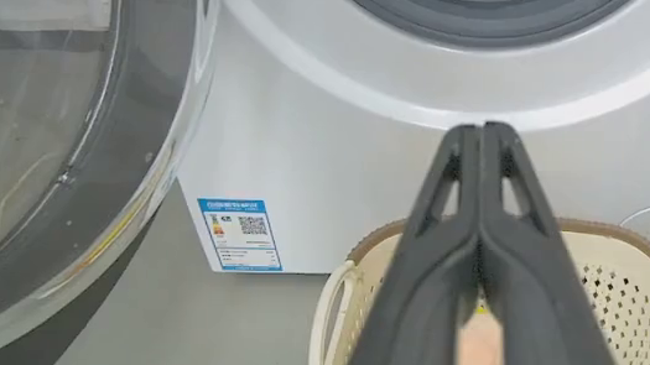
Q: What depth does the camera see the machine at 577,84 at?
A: ~504 mm
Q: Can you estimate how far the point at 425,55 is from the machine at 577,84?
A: ~140 mm
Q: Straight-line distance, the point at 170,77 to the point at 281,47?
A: ~202 mm
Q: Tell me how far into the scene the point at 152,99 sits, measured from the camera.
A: ~357 mm
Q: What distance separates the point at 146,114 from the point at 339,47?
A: ~227 mm
